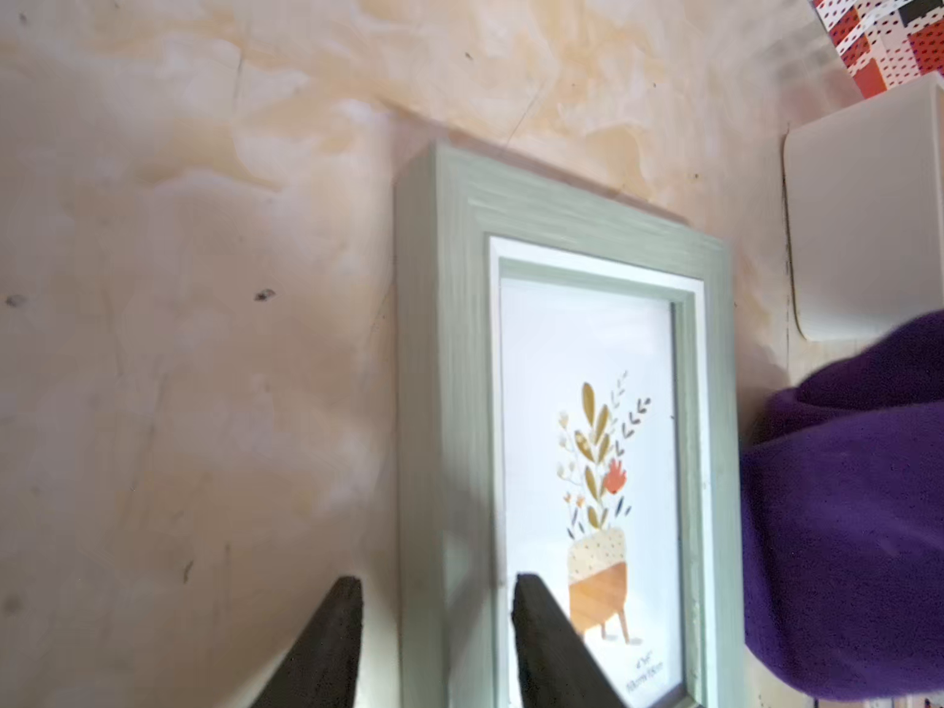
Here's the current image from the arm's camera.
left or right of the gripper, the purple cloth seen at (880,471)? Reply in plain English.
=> Relative to the gripper, the purple cloth seen at (880,471) is on the right.
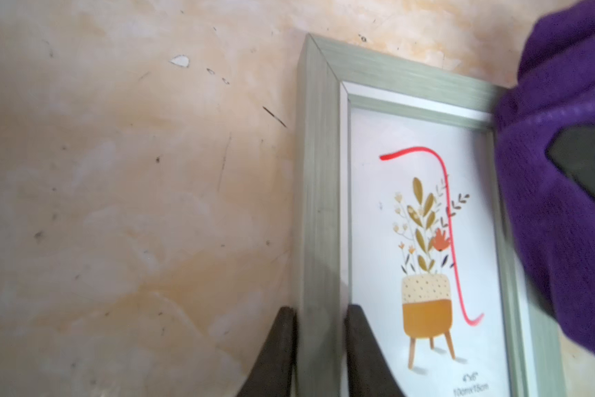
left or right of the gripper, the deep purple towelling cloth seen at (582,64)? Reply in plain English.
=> Relative to the gripper, the deep purple towelling cloth seen at (582,64) is on the right.
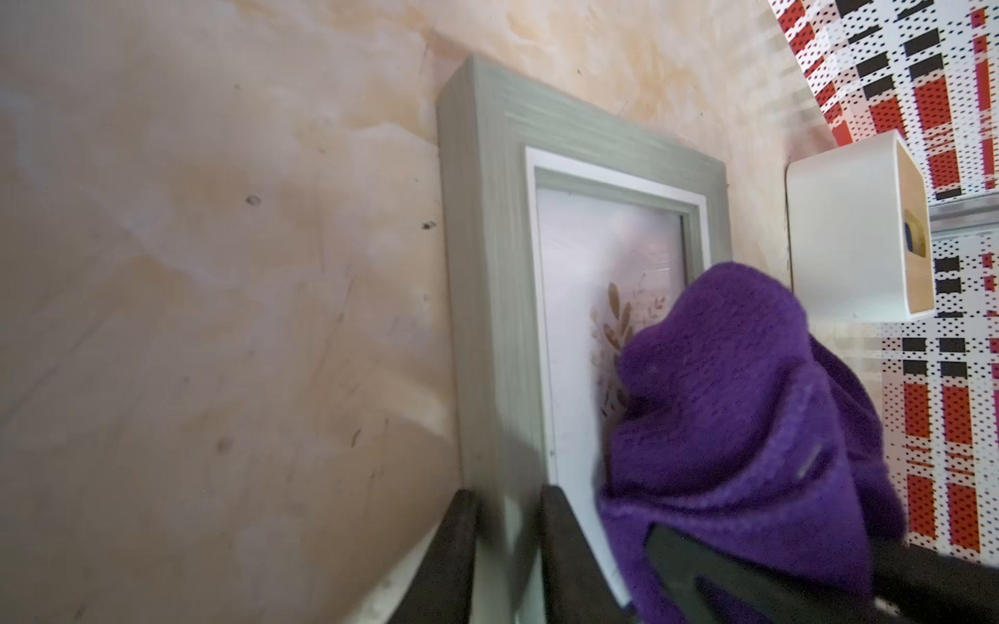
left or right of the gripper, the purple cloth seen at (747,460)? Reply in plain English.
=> Relative to the gripper, the purple cloth seen at (747,460) is on the right.
